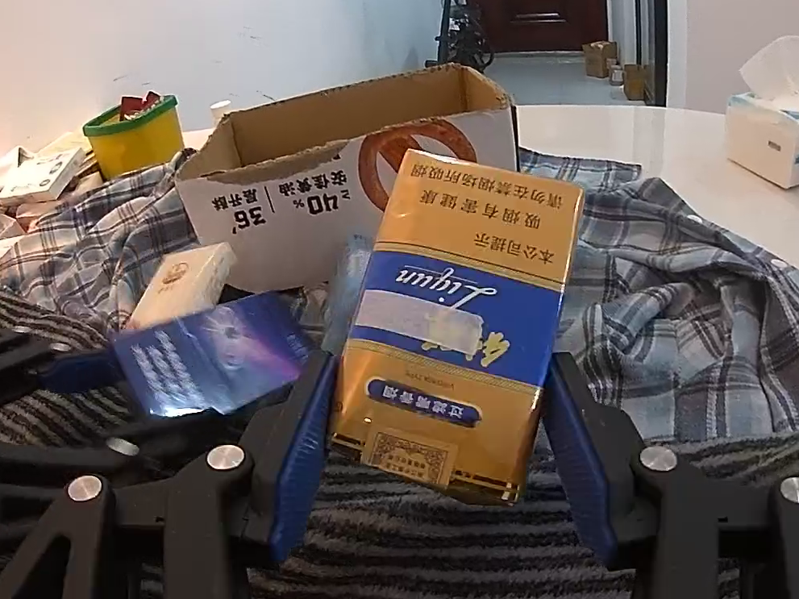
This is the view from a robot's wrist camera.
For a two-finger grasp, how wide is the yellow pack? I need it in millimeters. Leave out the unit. 46
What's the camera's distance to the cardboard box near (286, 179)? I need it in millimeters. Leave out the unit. 282
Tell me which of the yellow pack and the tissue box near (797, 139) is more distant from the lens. tissue box
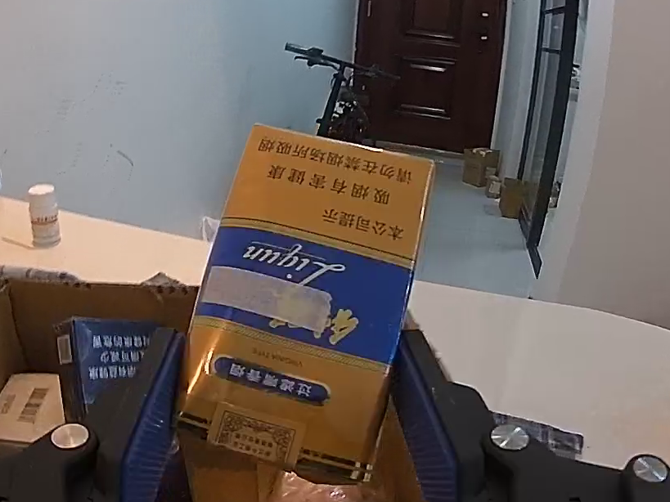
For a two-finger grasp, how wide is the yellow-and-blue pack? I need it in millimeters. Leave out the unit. 47
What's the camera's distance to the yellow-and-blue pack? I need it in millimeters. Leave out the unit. 109
